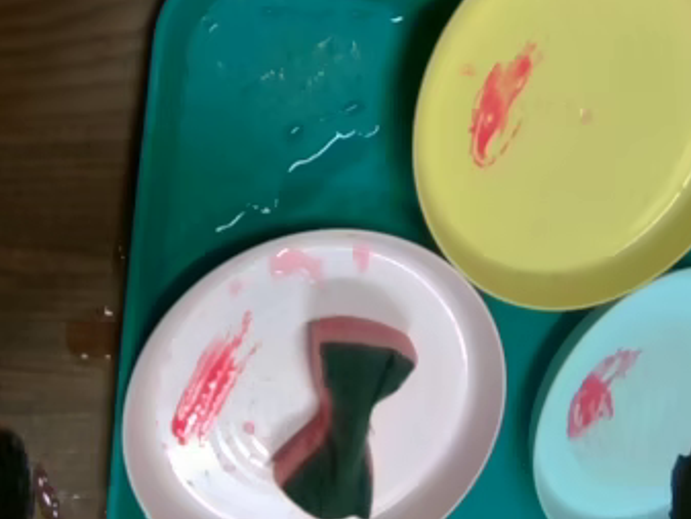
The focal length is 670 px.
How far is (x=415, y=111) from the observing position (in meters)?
0.283

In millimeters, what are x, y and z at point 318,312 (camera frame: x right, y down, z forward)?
(-13, 25, 324)

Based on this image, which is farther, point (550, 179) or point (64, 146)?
point (550, 179)

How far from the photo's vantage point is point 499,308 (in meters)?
0.353

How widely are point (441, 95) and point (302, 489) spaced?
0.192 metres

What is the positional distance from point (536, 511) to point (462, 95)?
0.258m

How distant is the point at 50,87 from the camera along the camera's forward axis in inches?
10.51

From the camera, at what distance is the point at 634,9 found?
11.83 inches

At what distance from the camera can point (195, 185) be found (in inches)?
11.48

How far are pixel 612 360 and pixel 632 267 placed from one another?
0.062m

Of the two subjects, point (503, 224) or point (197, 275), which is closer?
point (197, 275)

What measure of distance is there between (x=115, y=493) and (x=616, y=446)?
284 millimetres

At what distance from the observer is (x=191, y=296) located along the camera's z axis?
294 millimetres

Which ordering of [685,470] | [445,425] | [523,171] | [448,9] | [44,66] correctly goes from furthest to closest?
[445,425] > [523,171] > [448,9] > [44,66] > [685,470]

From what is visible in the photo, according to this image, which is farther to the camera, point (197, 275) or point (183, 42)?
point (197, 275)

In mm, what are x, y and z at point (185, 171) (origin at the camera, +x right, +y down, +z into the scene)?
(-69, -38, 288)

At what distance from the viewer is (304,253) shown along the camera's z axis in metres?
0.312

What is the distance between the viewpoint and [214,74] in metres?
0.280

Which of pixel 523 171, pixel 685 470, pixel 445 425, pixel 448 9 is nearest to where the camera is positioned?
pixel 685 470

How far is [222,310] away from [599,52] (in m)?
0.216

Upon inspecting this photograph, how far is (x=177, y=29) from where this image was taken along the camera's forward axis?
26.5cm

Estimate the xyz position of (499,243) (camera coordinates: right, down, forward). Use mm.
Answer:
(77, -8, 331)

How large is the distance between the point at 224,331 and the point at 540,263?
0.532 feet
